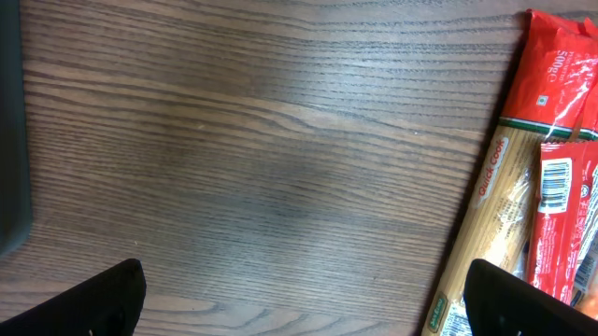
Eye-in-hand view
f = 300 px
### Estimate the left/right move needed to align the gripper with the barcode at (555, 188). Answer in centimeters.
15 cm right.

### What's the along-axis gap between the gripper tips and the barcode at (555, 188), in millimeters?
About 82 mm.

